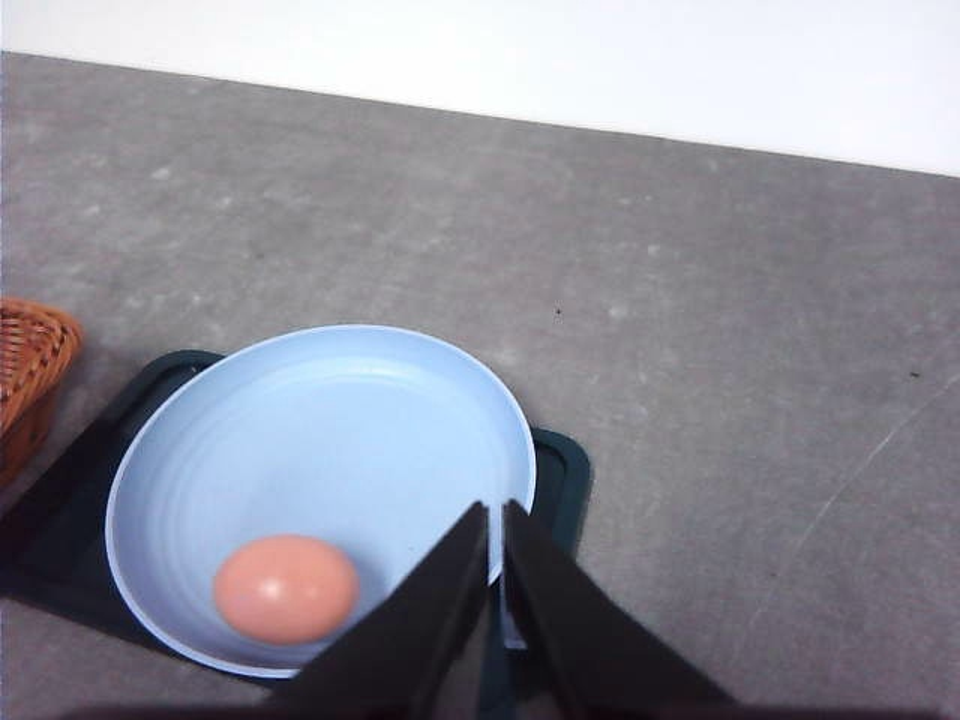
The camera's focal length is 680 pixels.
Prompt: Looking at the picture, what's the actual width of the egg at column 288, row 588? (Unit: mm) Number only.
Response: 59

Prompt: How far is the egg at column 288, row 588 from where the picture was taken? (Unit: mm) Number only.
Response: 275

